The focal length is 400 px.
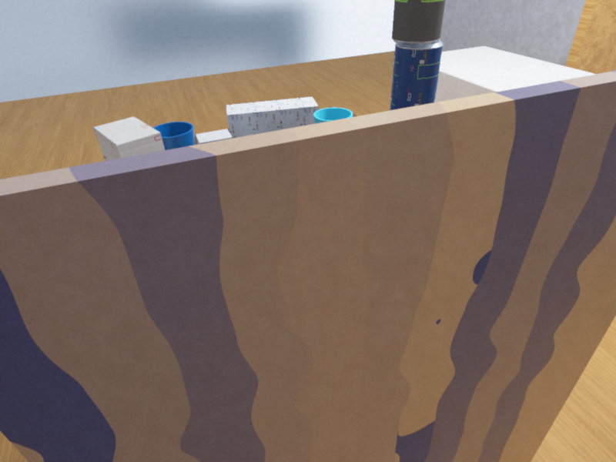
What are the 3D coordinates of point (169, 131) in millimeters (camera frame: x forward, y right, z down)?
(805, -278, -200)

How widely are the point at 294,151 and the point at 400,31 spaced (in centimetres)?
39.9

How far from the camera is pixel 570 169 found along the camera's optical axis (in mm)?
339

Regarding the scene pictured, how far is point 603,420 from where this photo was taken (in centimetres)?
125.5

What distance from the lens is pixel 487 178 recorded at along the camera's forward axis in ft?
1.011

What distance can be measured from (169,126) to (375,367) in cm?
63.3

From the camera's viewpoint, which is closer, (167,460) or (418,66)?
(167,460)

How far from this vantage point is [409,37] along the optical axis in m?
0.537

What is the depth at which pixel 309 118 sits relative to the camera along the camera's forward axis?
3.246 feet

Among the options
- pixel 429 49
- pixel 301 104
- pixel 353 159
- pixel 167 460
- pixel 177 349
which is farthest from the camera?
pixel 301 104

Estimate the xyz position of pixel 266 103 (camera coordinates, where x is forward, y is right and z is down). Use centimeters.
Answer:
(100.4, -10.5, -31.8)

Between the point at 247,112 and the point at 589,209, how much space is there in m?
0.750

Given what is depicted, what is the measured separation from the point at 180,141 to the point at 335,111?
31.0cm

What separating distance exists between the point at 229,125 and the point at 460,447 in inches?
31.37

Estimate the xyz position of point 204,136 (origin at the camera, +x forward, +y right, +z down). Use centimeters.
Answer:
(89.2, -22.9, -20.9)

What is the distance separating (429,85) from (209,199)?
454 mm

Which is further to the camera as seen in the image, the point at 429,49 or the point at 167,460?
the point at 429,49

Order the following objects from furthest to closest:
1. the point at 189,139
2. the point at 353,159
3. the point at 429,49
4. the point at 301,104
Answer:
the point at 301,104 > the point at 189,139 > the point at 429,49 > the point at 353,159

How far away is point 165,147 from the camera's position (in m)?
0.750

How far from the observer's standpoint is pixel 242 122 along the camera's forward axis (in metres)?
0.964

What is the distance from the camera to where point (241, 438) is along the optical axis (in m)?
0.376

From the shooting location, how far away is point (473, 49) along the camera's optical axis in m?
2.181
